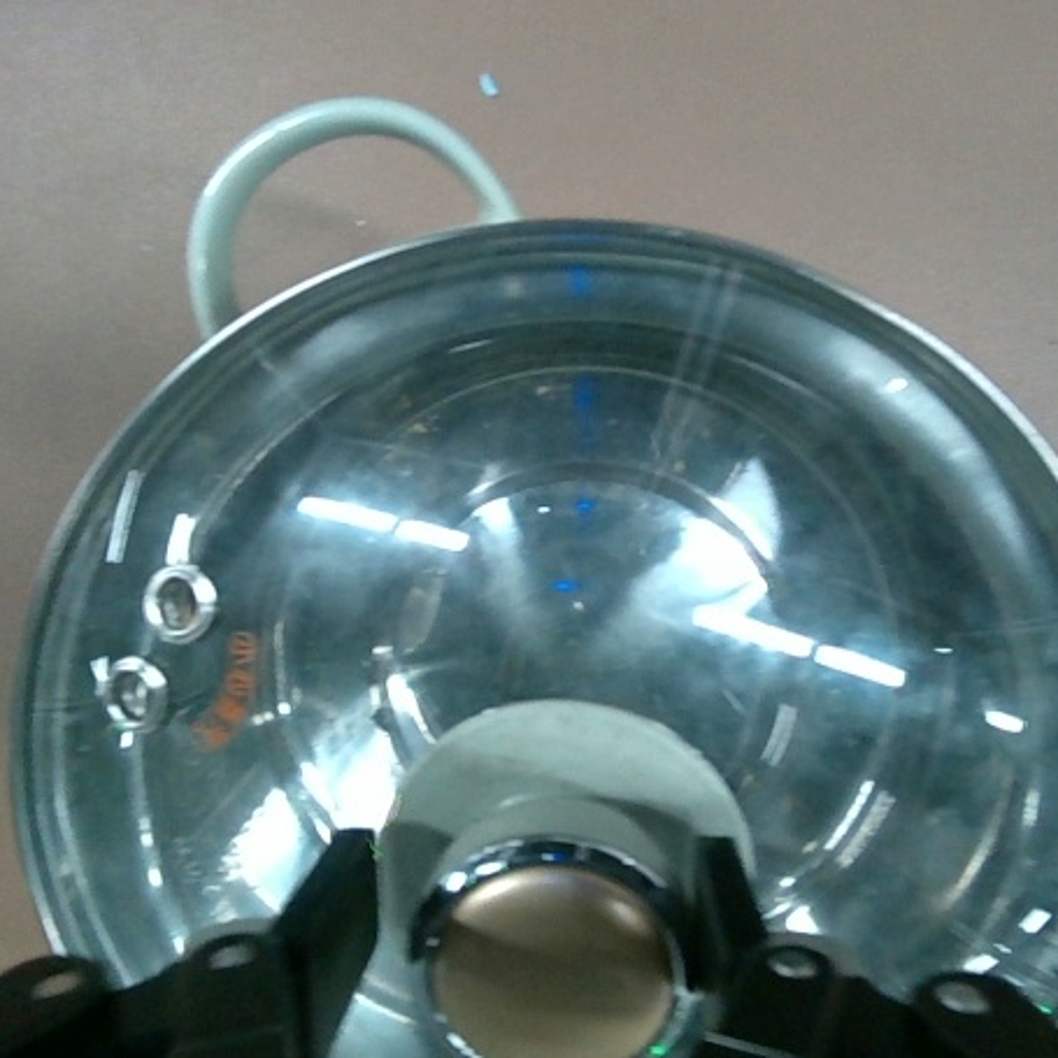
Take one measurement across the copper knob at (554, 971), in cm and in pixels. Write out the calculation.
Real size: about 3.7 cm
Edge pixels: (434, 987), (674, 957)
Size in the image = sqrt((674 - 434)^2 + (987 - 957)^2) = 242 px
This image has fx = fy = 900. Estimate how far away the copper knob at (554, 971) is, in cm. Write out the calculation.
Depth = focal length * real size / size in the image = 900 * 3.7 / 242 = 13.8 cm
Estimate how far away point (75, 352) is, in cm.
30.6
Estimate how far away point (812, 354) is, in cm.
17.9
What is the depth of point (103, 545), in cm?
18.3
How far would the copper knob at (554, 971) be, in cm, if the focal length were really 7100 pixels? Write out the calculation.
Depth = focal length * real size / size in the image = 7100 * 3.7 / 242 = 108.6 cm
